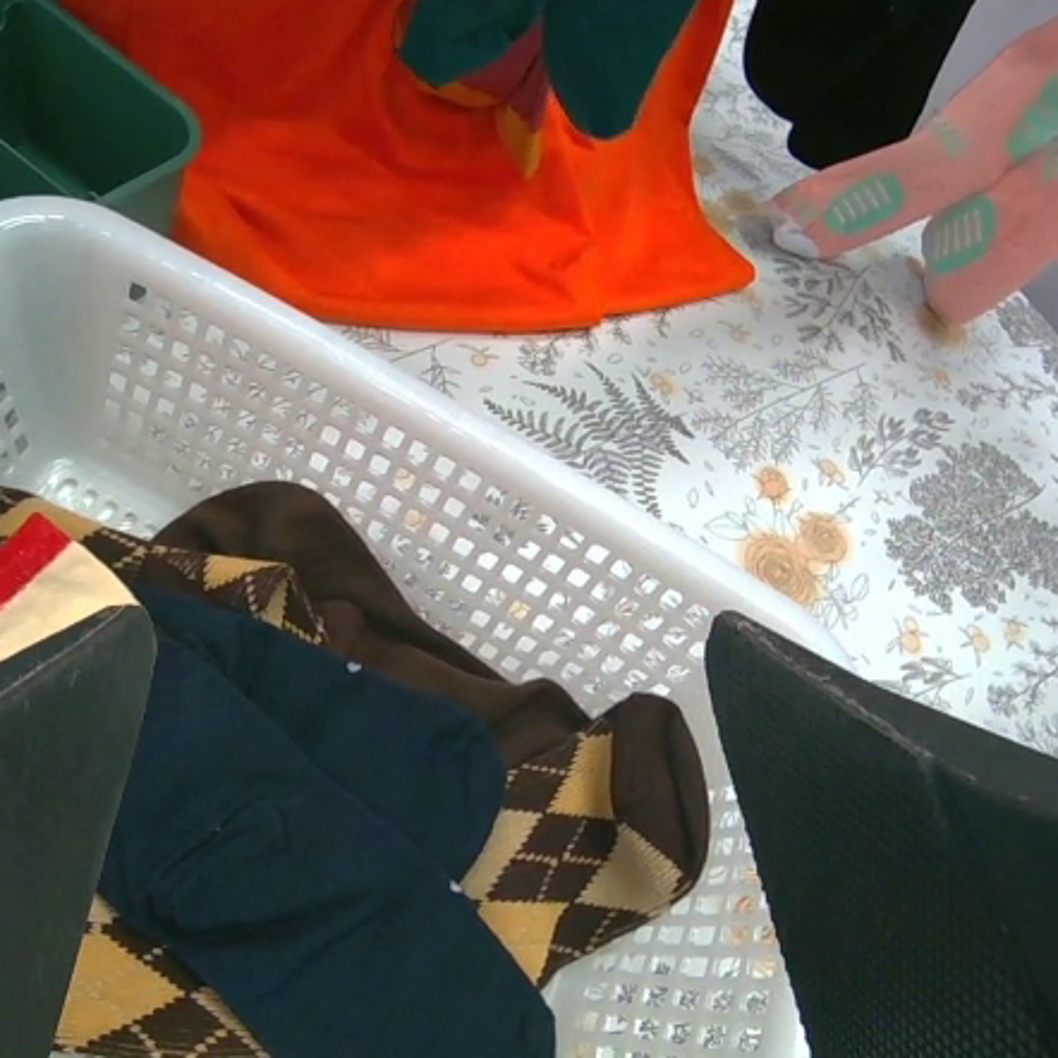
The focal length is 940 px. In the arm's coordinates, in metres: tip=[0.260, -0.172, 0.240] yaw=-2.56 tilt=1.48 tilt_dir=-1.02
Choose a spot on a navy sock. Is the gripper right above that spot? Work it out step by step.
Navy sock: pixel (309, 822)
Going straight down, the gripper lands at: (244, 888)
Error right in the image ≈ 0.017 m
Error up in the image ≈ 0.021 m
Image right, in the arm's axes = (cos(yaw), sin(yaw)) = (cos(-2.56), sin(-2.56)) = (-0.836, -0.549)
Image up, in the arm's axes = (-sin(yaw), cos(yaw)) = (0.549, -0.836)
Move = error right × image right + error up × image up = 0.017 × (-0.836, -0.549) + 0.021 × (0.549, -0.836) = (-0.003, -0.027) m
Goal = tip + move = (0.260, -0.172) + (-0.003, -0.027) = (0.257, -0.199) m
Distance to move = √((-0.003)² + (-0.027)²) = 0.027 m
Lined up (within 0.02 m)? 0.027 ≥ 0.02, so no
